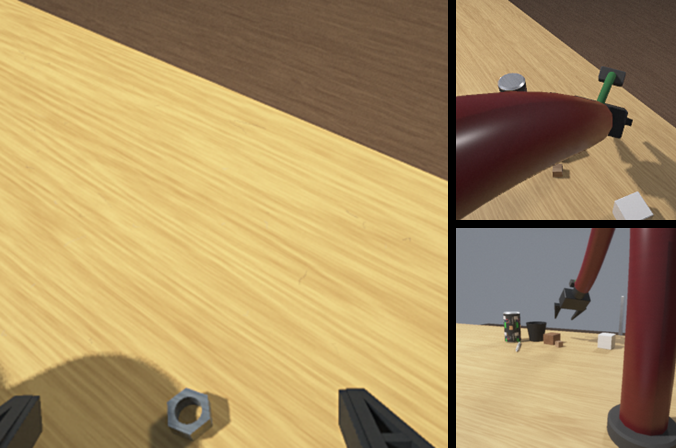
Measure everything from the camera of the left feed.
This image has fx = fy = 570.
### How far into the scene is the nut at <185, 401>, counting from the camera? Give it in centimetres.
Approximately 22.9 centimetres

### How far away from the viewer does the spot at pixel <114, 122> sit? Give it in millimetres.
Approximately 349 millimetres

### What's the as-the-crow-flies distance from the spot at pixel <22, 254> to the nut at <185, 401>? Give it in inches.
Approximately 4.8 inches

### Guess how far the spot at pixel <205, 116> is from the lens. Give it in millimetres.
Approximately 342 millimetres

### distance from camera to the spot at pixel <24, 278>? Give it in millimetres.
Approximately 284 millimetres

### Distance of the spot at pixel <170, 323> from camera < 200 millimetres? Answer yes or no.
No

